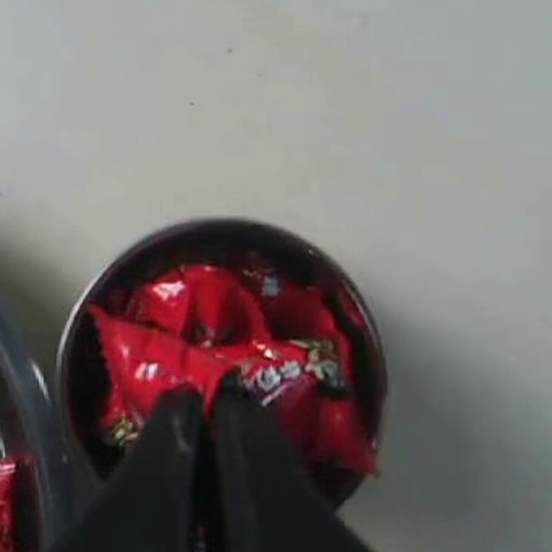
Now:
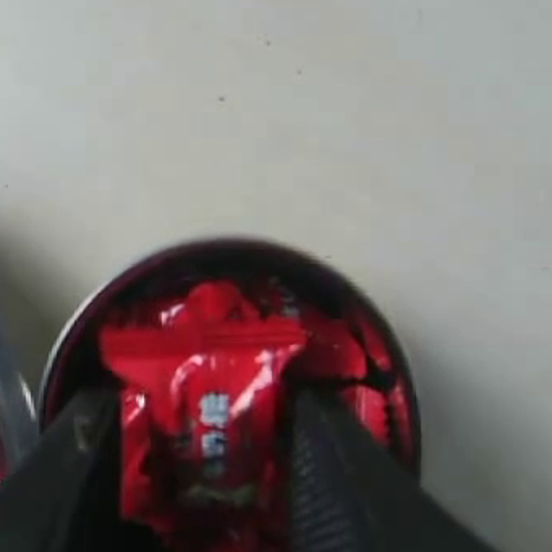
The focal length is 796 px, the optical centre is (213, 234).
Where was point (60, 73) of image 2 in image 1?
[43, 89]
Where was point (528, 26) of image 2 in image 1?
[462, 27]
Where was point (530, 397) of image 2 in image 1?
[482, 356]
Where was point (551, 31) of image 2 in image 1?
[482, 30]
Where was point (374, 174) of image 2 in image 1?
[334, 166]
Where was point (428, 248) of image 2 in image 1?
[385, 230]
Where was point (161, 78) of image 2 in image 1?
[136, 89]
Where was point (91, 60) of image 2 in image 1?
[71, 76]
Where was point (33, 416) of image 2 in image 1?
[46, 401]
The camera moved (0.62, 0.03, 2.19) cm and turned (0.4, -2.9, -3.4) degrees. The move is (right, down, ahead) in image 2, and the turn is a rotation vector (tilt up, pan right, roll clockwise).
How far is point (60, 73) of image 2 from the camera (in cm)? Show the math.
Match in image 1: (43, 89)
Lens distortion: small
With the camera's turn undone = (43, 89) rotated by (-0.4, 2.9, 3.4) degrees = (93, 88)
Shift in x = 93 - 60 = 33 px
Pixels from centre = 93 - 213 = -120 px
Depth = (focal length * move right - pixels from centre * move ahead) / shift = (796 * 0.62 - (-120) * 2.19) / 33 = (493.52 - (-262.8)) / 33 = 756.32 / 33 = 22.9 cm
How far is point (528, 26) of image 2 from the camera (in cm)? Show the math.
Match in image 1: (462, 27)
Lens distortion: small
With the camera's turn undone = (462, 27) rotated by (-0.4, 2.9, 3.4) degrees = (518, 46)
Shift in y = 46 - 26 = 20 px
Pixels from centre = 46 - 234 = -188 px
Depth = (focal length * move down - pixels from centre * move ahead) / shift = (796 * 0.03 - (-188) * 2.19) / 20 = (23.88 - (-411.72)) / 20 = 435.6 / 20 = 21.8 cm
